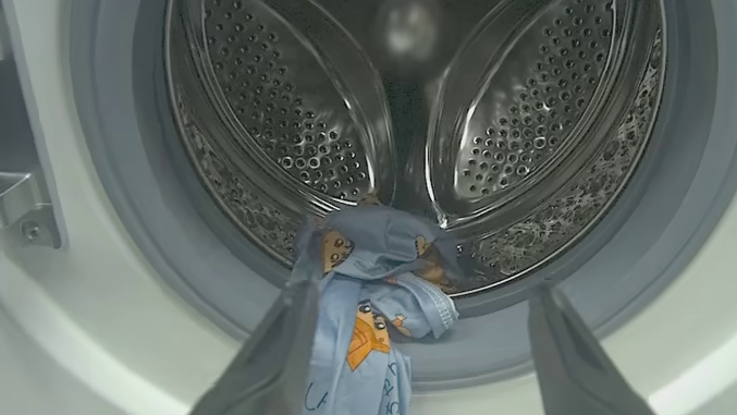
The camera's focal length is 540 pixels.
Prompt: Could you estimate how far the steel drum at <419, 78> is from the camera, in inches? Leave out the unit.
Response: 21.2

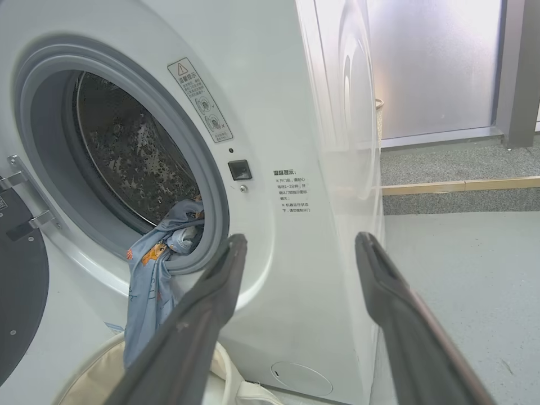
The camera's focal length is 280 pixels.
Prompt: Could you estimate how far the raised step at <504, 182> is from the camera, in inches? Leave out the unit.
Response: 27.3

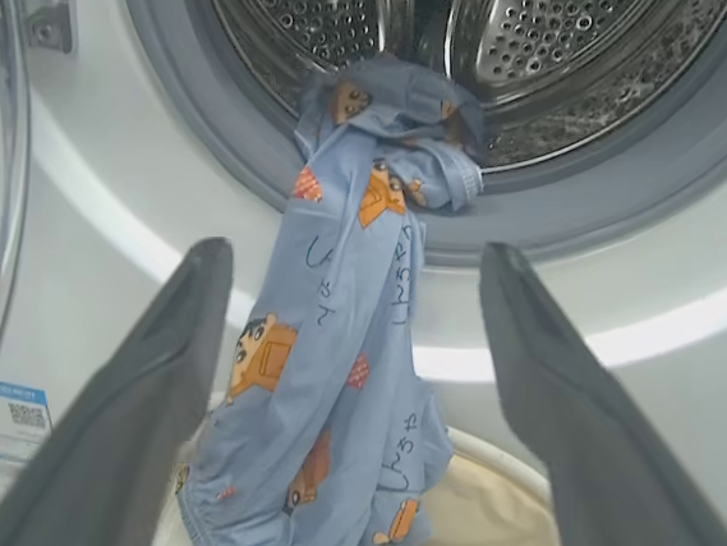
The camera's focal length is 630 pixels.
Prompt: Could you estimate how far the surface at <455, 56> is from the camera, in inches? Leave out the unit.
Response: 22.2

